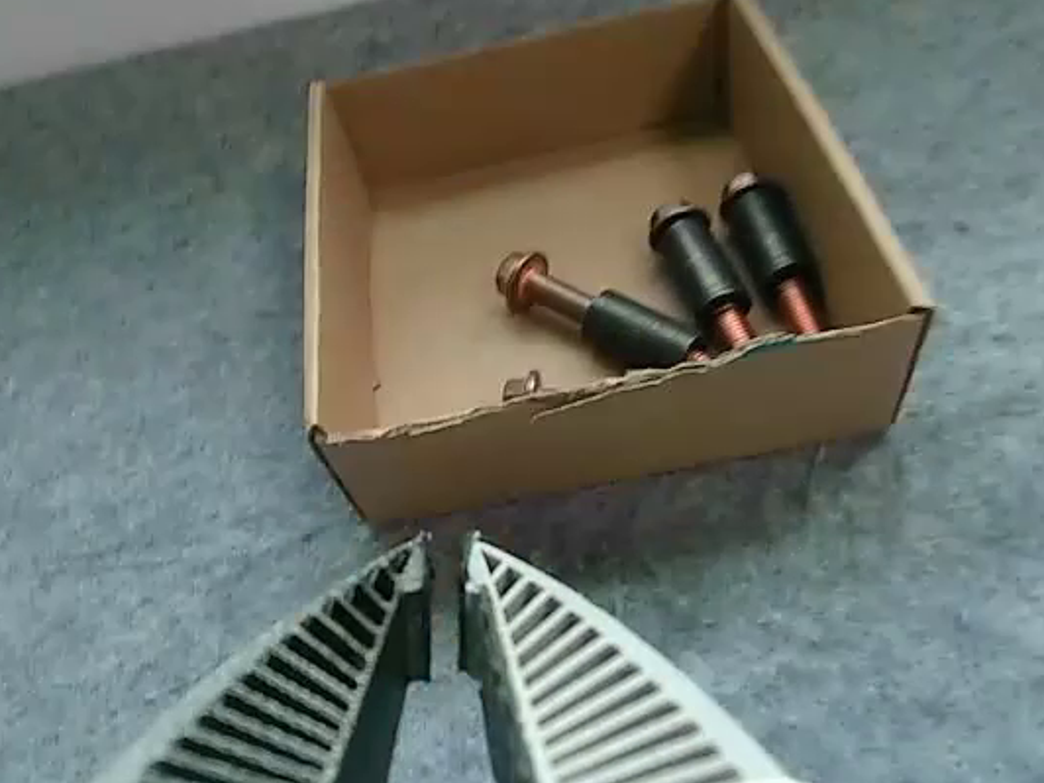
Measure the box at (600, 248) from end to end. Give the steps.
Real size: about 15.1 cm
Endpoints: (304, 304), (873, 197)
Size in pixels = sqrt((873 - 304)^2 + (304 - 197)^2) = 579 px
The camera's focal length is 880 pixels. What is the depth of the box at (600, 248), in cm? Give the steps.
Depth = focal length * real size / size in pixels = 880 * 15.1 / 579 = 22.9 cm
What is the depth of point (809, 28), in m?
0.352
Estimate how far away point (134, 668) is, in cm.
24.8
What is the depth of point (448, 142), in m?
0.329
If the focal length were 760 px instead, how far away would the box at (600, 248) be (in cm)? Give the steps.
Depth = focal length * real size / size in pixels = 760 * 15.1 / 579 = 19.8 cm
